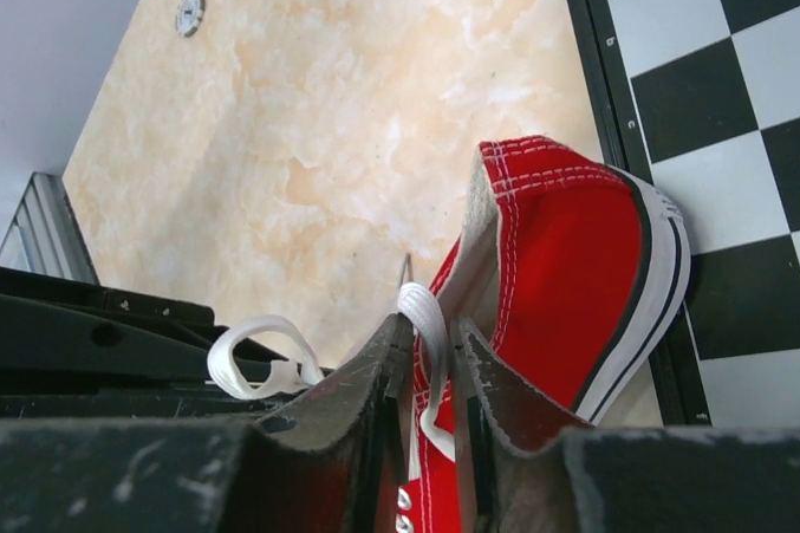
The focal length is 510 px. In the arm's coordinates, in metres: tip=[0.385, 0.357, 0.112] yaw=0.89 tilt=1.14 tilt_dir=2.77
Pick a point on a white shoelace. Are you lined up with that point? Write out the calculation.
White shoelace: at (415, 299)
Spot straight below the gripper: (428, 323)
Gap right in the image ≈ 0.004 m
Gap up in the image ≈ 0.006 m
Image right, in the arm's axes = (cos(yaw), sin(yaw)) = (cos(0.89), sin(0.89)) = (0.629, 0.777)
Image up, in the arm's axes = (-sin(yaw), cos(yaw)) = (-0.777, 0.629)
Move = gap right × image right + gap up × image up = 0.004 × (0.629, 0.777) + 0.006 × (-0.777, 0.629) = (-0.002, 0.007) m
Goal = tip + move = (0.385, 0.357) + (-0.002, 0.007) = (0.383, 0.364) m
Distance to move = √((-0.002)² + 0.007²) = 0.007 m
Lined up (within 0.02 m)? 0.007 < 0.02, so yes
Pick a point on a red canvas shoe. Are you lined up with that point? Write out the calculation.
Red canvas shoe: at (565, 270)
Spot straight below the gripper: (428, 323)
Gap right in the image ≈ 0.036 m
Gap up in the image ≈ 0.015 m
Image right, in the arm's axes = (cos(yaw), sin(yaw)) = (cos(0.89), sin(0.89)) = (0.629, 0.777)
Image up, in the arm's axes = (-sin(yaw), cos(yaw)) = (-0.777, 0.629)
Move = gap right × image right + gap up × image up = 0.036 × (0.629, 0.777) + 0.015 × (-0.777, 0.629) = (0.011, 0.037) m
Goal = tip + move = (0.385, 0.357) + (0.011, 0.037) = (0.396, 0.394) m
Distance to move = √(0.011² + 0.037²) = 0.039 m
Lined up (within 0.02 m)? 0.039 ≥ 0.02, so no
